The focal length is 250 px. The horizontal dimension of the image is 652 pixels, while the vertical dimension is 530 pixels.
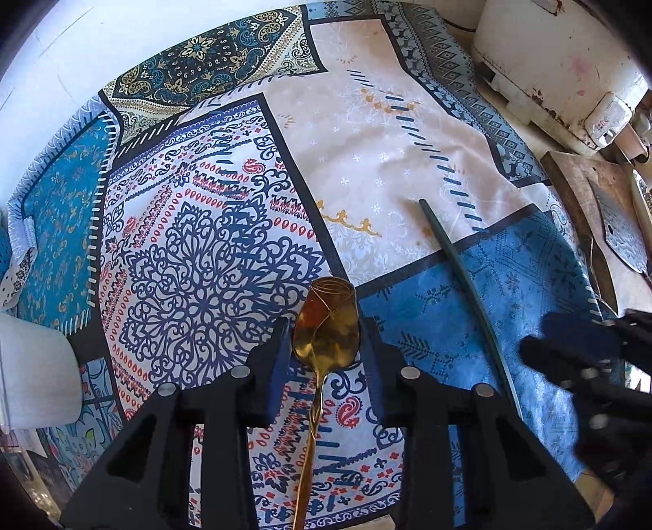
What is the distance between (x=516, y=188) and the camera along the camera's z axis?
0.148m

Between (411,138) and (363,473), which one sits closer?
(363,473)

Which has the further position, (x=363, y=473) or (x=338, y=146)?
(x=338, y=146)

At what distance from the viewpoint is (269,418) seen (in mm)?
66

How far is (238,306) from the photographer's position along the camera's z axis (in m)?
0.131

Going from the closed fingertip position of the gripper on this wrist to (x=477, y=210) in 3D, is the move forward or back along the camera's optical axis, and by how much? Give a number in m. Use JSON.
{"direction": "forward", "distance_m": 0.023}

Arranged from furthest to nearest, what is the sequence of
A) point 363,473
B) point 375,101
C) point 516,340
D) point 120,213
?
point 375,101
point 120,213
point 516,340
point 363,473

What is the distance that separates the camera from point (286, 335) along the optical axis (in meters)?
0.109

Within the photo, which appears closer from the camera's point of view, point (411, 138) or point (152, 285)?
point (152, 285)

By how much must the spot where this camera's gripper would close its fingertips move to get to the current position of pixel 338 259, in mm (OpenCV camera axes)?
(7, -37, 8)

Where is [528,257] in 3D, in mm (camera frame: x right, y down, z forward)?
(150, -4, 141)

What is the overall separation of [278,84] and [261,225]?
0.152m

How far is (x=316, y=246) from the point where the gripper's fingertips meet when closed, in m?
0.045

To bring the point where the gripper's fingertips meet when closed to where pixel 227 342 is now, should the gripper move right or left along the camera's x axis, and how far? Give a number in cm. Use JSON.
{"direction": "left", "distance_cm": 5.4}

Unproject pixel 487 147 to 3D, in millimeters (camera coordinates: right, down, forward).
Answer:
(139, -99, 167)

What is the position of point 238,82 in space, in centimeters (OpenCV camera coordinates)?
(-9.4, -19.0, 20.3)

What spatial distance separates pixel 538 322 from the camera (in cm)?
12.7

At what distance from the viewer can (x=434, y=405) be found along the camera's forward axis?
6.2 cm

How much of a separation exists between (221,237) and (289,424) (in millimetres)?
115

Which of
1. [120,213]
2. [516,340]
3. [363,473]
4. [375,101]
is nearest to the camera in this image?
[363,473]

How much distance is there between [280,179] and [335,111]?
8.4 cm

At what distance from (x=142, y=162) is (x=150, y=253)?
102mm

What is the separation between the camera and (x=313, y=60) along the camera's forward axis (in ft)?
0.701

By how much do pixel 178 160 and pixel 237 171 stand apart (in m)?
0.064

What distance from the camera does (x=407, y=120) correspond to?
17.9 centimetres

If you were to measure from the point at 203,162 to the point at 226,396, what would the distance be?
0.164 meters

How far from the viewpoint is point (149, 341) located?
4.84 inches
